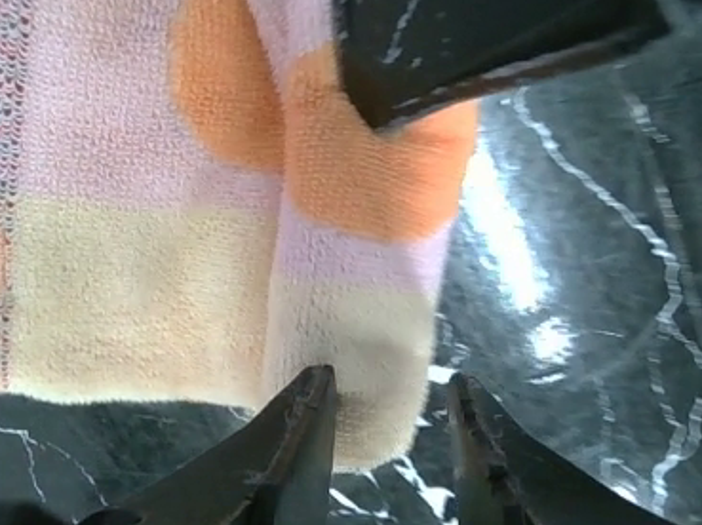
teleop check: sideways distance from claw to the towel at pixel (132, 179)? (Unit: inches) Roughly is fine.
2 inches left to line up with the towel at pixel (132, 179).
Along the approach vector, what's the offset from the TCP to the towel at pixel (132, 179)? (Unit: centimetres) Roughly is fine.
3 centimetres from the fingertips.
